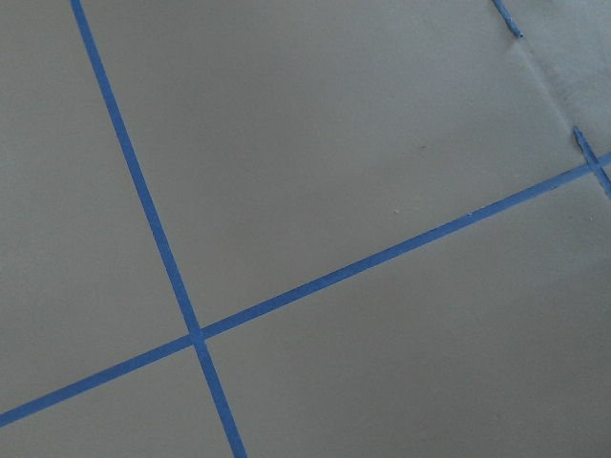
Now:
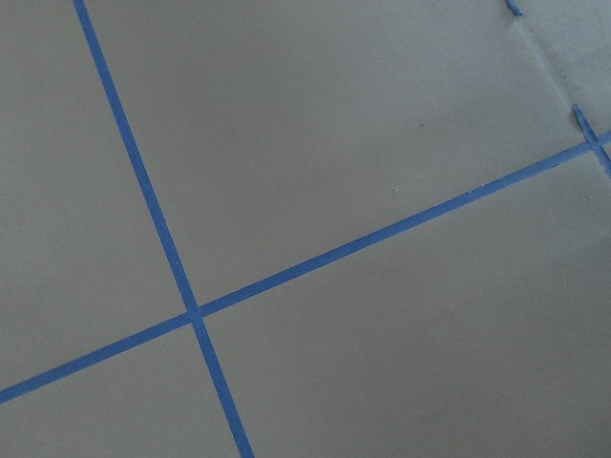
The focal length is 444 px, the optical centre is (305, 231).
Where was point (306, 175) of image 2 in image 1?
[308, 196]
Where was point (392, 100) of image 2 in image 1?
[394, 122]
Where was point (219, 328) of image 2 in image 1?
[220, 350]
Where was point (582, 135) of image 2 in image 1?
[583, 156]
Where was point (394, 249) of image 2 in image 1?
[395, 271]
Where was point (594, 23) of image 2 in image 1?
[594, 44]
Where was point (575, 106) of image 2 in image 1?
[575, 128]
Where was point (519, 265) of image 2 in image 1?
[520, 288]
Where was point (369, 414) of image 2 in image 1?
[370, 437]
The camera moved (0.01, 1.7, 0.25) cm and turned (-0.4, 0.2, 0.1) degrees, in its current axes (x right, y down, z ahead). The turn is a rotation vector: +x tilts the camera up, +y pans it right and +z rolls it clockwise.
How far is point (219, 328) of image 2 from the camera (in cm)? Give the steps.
Match in image 1: (220, 350)
Lens distortion: small
With the camera's turn undone = (220, 350) rotated by (0.4, -0.2, -0.1) degrees = (219, 347)
Parallax in y = 347 - 328 = 19 px
Pixels from centre = 347 - 231 = 116 px
Depth = (focal length * move down - pixels from centre * move ahead) / parallax = (444 * 1.7 - 116 * 0.25) / 19 = (754.8 - 29) / 19 = 725.8 / 19 = 38.2 cm
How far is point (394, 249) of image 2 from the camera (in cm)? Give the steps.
Match in image 1: (395, 271)
Lens distortion: small
With the camera's turn undone = (395, 271) rotated by (0.4, -0.2, -0.1) degrees = (393, 268)
Parallax in y = 268 - 249 = 19 px
Pixels from centre = 268 - 231 = 37 px
Depth = (focal length * move down - pixels from centre * move ahead) / parallax = (444 * 1.7 - 37 * 0.25) / 19 = (754.8 - 9.25) / 19 = 745.55 / 19 = 39.2 cm
